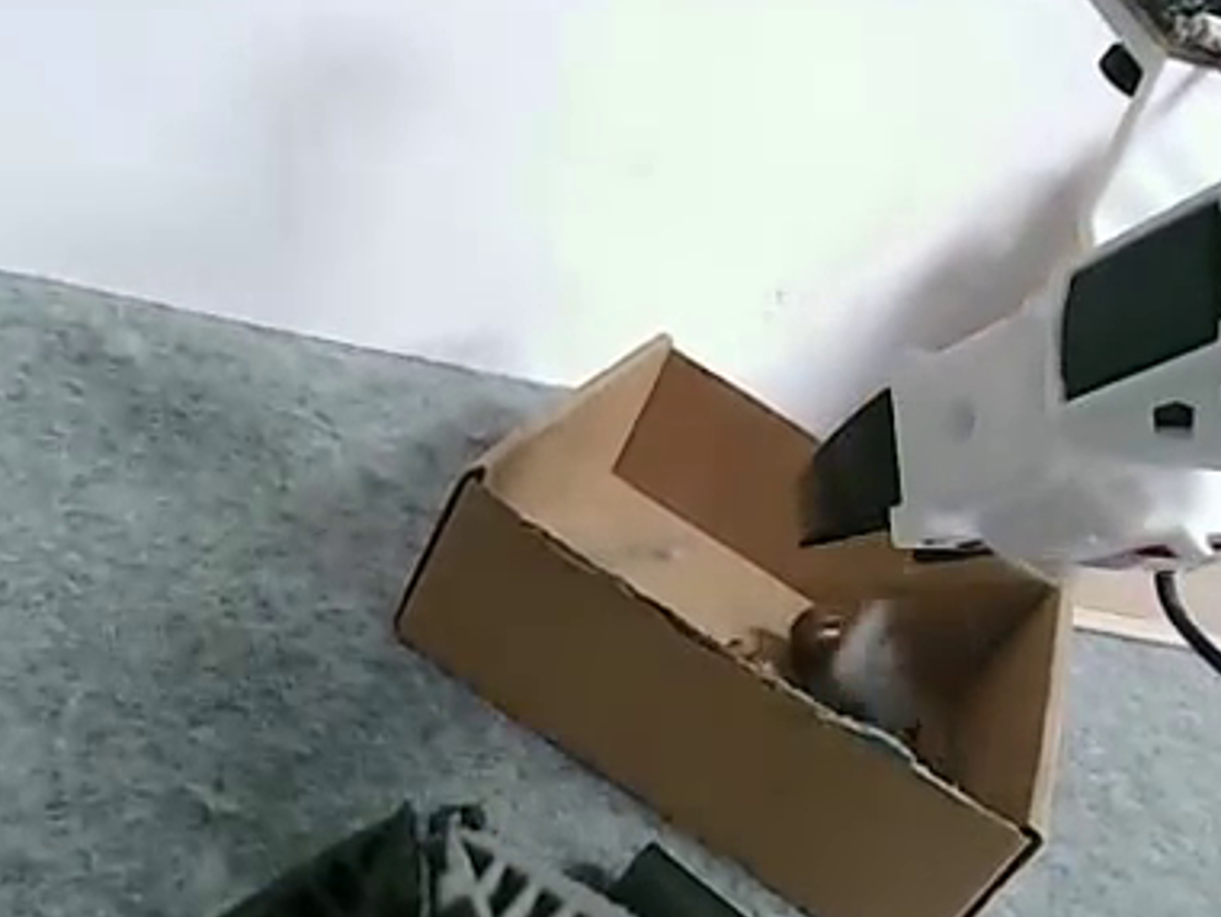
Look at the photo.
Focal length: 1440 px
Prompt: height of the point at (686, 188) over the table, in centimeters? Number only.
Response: 8.0

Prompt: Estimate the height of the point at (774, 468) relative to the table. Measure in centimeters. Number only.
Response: 3.2

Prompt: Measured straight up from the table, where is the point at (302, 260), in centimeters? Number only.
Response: 2.4

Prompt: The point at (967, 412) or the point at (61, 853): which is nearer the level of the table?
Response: point at (61, 853)

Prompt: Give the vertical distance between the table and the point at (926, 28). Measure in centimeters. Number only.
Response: 15.3

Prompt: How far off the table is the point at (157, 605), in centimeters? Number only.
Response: 0.0

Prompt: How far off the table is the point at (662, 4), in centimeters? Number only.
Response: 13.0

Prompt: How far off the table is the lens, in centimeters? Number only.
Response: 19.5

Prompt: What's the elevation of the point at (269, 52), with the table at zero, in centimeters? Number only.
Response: 8.1

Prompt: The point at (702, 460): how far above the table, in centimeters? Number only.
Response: 2.2

